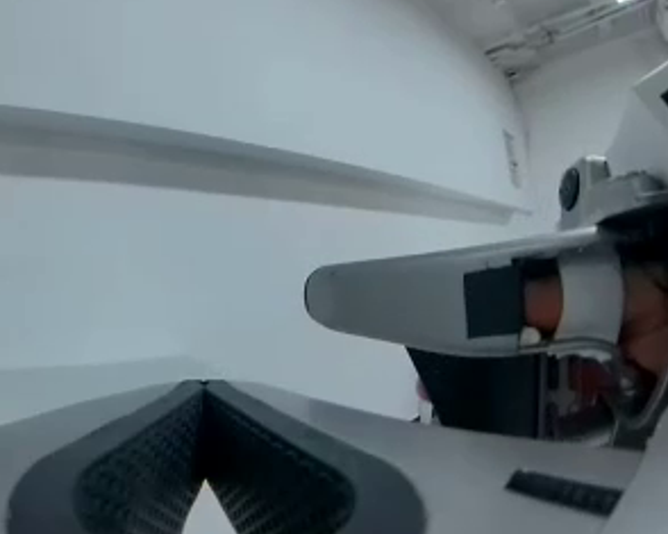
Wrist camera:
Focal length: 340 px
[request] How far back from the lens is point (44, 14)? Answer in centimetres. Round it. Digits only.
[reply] 58
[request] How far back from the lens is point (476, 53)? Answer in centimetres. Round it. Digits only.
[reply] 314
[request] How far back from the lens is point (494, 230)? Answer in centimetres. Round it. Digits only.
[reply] 336
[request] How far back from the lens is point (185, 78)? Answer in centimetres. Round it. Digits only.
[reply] 94
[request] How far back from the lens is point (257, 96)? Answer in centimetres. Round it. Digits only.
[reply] 116
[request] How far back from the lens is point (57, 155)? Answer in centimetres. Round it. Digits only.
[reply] 77
